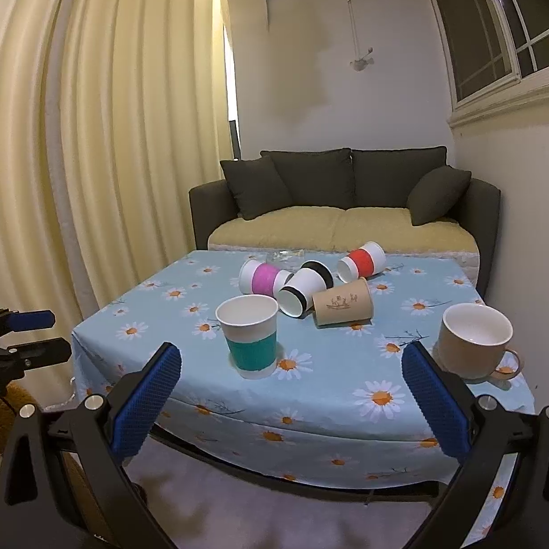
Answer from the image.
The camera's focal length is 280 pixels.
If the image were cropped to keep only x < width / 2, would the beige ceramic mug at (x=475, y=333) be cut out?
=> yes
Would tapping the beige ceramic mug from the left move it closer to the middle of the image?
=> no
